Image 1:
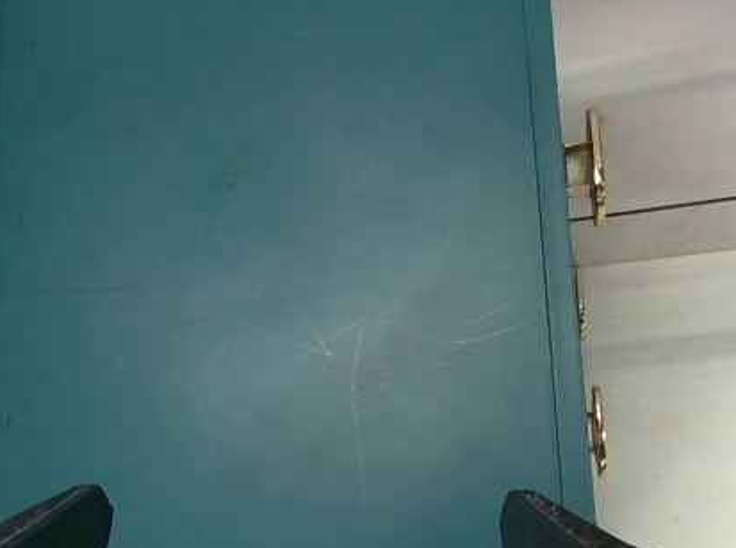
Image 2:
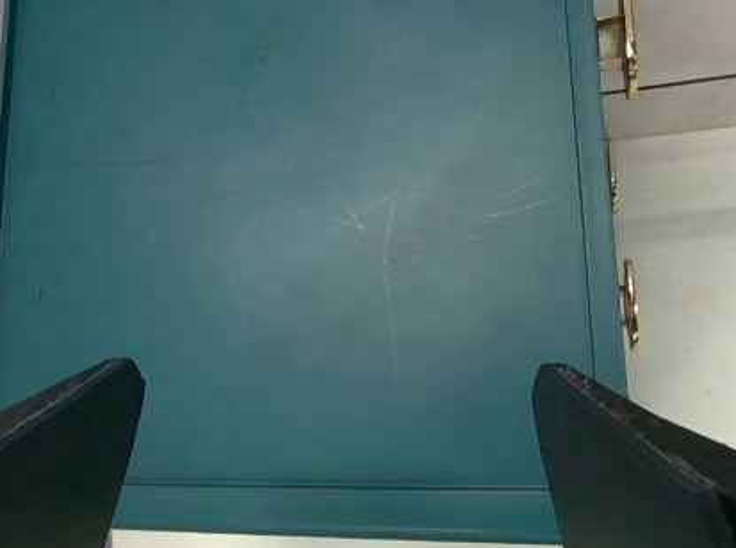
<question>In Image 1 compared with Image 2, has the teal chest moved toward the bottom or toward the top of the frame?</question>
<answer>toward the bottom</answer>
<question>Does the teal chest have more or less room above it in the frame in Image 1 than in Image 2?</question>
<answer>more</answer>
